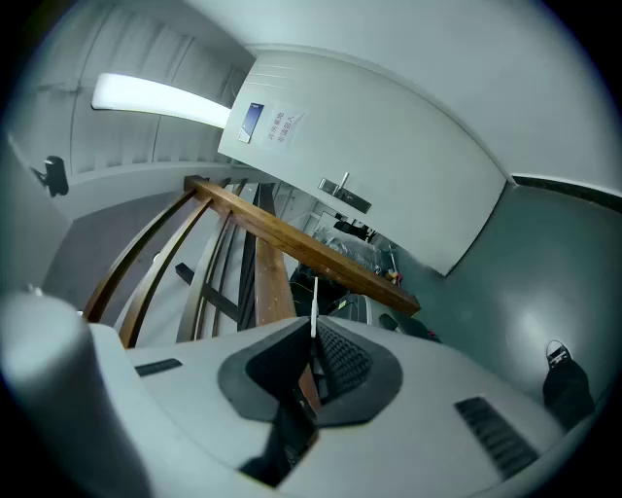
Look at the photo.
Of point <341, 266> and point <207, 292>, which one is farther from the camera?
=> point <207, 292>
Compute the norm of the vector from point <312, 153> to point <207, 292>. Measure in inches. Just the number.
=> 82.4
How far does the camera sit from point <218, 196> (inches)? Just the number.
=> 41.0
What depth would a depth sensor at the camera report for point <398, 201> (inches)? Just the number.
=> 32.0
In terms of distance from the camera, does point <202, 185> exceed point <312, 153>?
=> yes
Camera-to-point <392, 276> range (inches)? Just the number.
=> 59.2
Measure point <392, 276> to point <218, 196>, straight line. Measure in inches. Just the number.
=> 73.4
